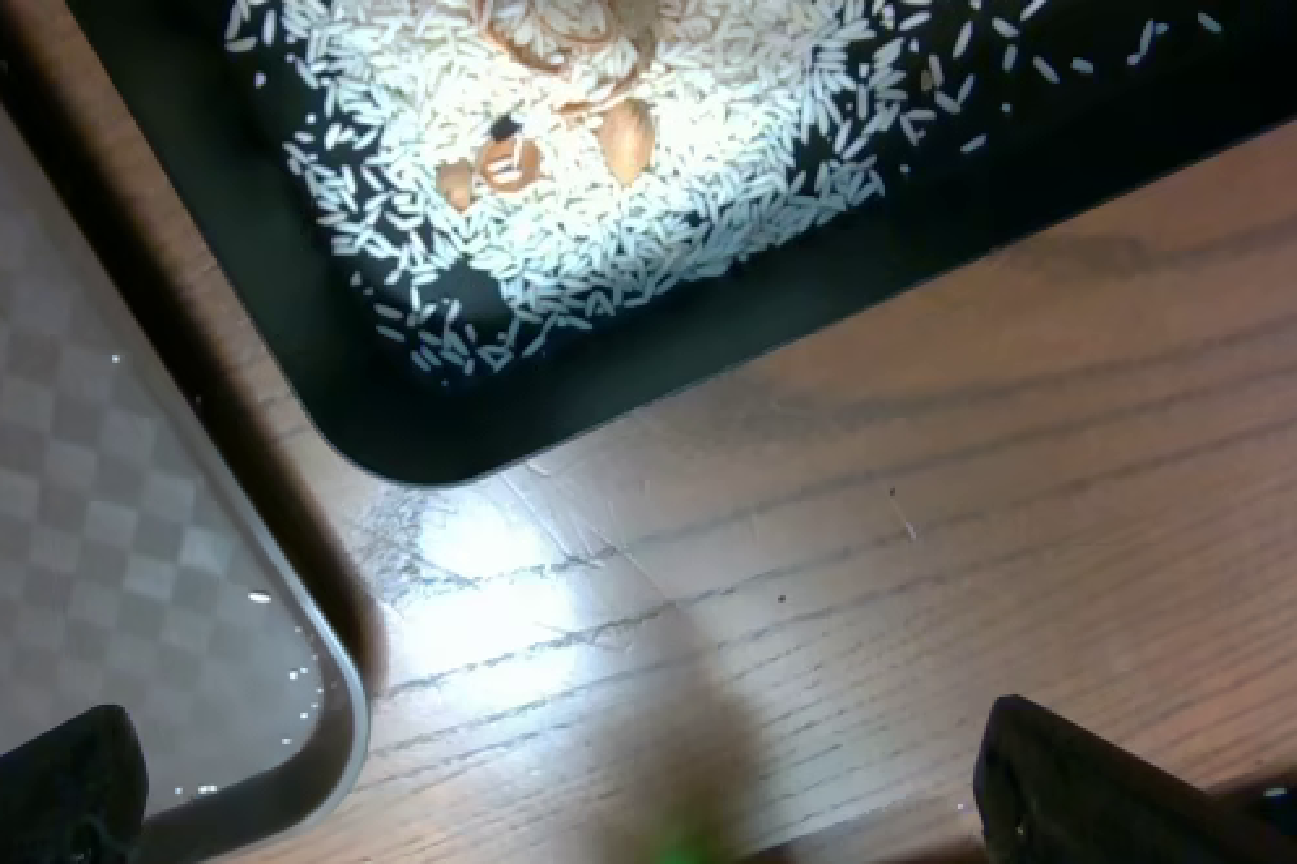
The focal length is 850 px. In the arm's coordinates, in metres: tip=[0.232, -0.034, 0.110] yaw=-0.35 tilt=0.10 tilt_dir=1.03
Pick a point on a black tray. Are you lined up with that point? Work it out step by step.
Black tray: at (1105, 131)
Spot straight below the gripper: (535, 444)
Gap right in the picture ~ 0.120 m
Gap up in the picture ~ 0.075 m
Picture right, in the arm's axes = (cos(yaw), sin(yaw)) = (cos(-0.35), sin(-0.35)) = (0.939, -0.343)
Picture up, in the arm's axes = (-sin(yaw), cos(yaw)) = (0.343, 0.939)
Move = gap right * picture right + gap up * picture up = 0.120 * (0.939, -0.343) + 0.075 * (0.343, 0.939) = (0.138, 0.029) m
New position = tip + move = (0.232, -0.034) + (0.138, 0.029) = (0.370, -0.005) m
Length of the move = sqrt(0.138**2 + 0.029**2) = 0.141 m
Lined up (within 0.02 m)? 0.141 >= 0.02, so no
